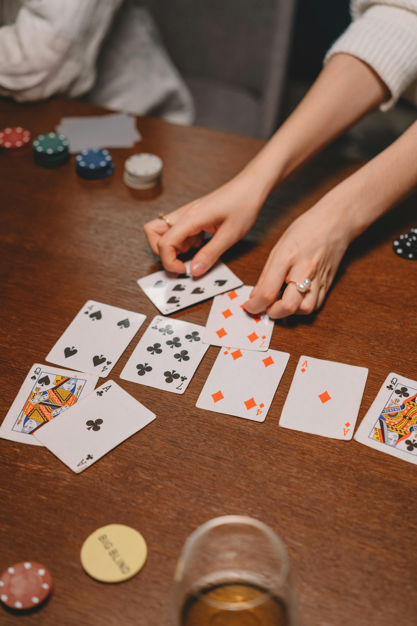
How long is the blue poker chip at pixel (95,172) from one end to the other, in cm? Leave out the unit. 3.9
